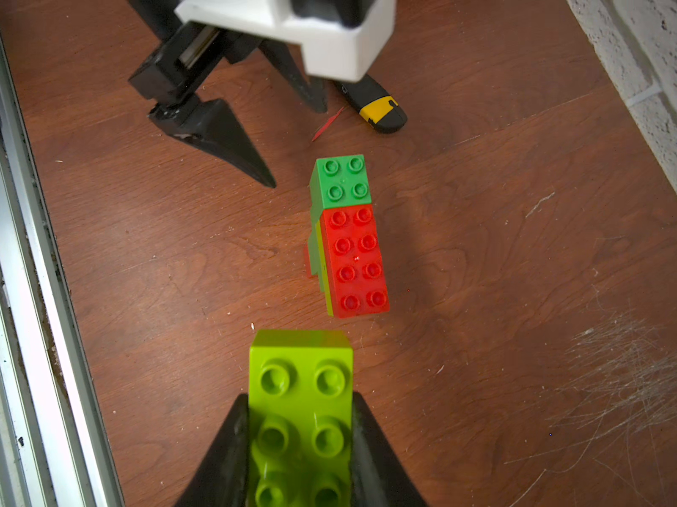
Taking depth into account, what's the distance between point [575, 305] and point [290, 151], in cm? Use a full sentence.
The straight-line distance between point [575, 305] and point [290, 151] is 36.4 centimetres.
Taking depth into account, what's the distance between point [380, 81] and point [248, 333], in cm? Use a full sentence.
The straight-line distance between point [380, 81] and point [248, 333] is 31.2 centimetres.
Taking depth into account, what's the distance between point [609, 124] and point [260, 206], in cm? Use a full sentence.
The straight-line distance between point [609, 124] and point [260, 206] is 45.8 centimetres.
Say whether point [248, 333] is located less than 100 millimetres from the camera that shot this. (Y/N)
N
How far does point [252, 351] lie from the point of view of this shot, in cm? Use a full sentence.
Point [252, 351] sits 8.3 centimetres from the camera.
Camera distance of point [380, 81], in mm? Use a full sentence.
The range from the camera to point [380, 81] is 349 millimetres.
